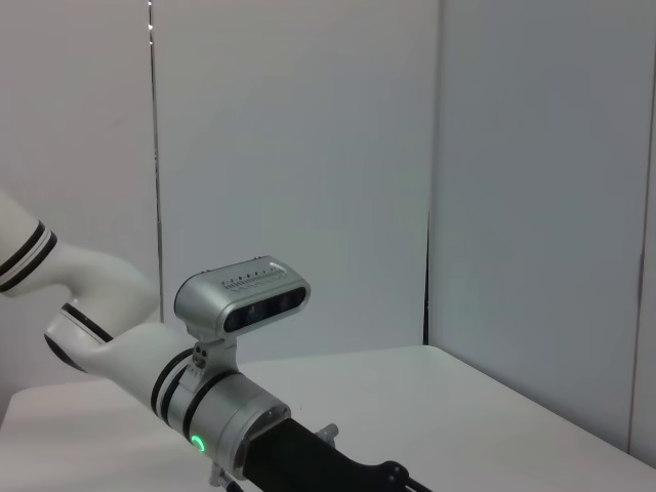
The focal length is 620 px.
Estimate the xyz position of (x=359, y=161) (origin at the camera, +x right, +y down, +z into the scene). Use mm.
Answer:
(35, -125, 895)

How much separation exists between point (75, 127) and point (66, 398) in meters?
0.322

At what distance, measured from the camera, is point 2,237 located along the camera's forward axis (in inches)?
18.70

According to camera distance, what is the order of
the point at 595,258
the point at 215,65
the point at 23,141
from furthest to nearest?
the point at 215,65 > the point at 23,141 > the point at 595,258

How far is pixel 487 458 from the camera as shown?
2.000ft

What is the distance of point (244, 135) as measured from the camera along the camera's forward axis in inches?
32.50

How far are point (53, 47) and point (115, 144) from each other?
0.411 ft

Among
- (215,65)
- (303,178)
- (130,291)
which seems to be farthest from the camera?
(303,178)

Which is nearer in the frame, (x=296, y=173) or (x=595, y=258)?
(x=595, y=258)

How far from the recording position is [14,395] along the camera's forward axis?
74.8 centimetres

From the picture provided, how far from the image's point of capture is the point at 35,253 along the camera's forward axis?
48.5cm

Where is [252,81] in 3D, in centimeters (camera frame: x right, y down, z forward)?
(-10.8, -21.9, 81.7)

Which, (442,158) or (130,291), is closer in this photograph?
(130,291)

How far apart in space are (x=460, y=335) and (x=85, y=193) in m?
0.546

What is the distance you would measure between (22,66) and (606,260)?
0.679 meters

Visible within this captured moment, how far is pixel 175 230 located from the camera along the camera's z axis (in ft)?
2.664

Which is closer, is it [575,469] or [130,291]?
[130,291]

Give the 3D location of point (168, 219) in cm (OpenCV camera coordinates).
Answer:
(-21.6, -3.6, 80.7)

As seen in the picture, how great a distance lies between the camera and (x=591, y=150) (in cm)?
65.6

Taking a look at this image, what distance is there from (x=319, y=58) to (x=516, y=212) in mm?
334

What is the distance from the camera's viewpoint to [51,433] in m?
0.648

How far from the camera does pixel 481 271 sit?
85.0cm

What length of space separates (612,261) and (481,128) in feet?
0.891
